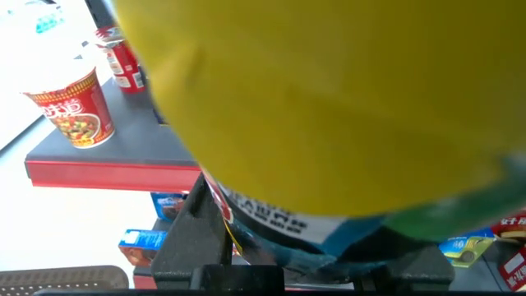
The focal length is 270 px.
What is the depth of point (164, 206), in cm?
71.4
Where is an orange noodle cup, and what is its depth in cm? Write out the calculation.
Position in the image: (71, 104)
Edges: (56, 76), (99, 144)
Span in pixels = √((99 − 56)² + (144 − 76)²) = 80 px
Real span ≈ 10.4 cm
Distance from the camera = focal length × real span ÷ span in pixels = 270 × 10.4 ÷ 80 = 35.1 cm
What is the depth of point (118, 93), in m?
0.496
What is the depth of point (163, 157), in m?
0.372
